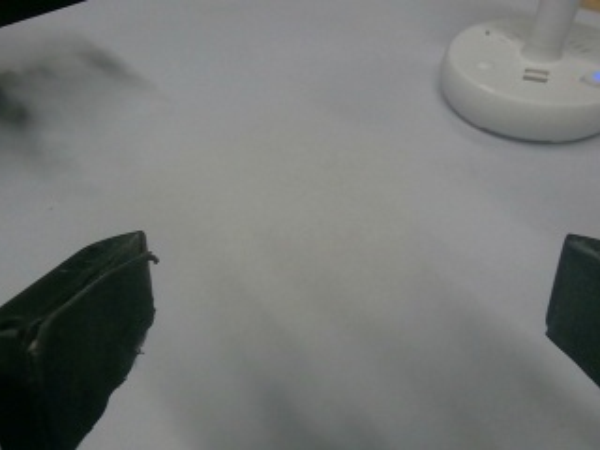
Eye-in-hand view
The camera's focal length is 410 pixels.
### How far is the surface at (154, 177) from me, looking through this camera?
Depth: 257 millimeters.

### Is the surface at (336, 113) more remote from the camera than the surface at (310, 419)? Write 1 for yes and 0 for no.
1

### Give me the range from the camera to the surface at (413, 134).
Depth: 263 millimeters.

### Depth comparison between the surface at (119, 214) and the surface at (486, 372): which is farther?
The more distant is the surface at (119, 214).

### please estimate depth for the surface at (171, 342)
About 183 millimeters.

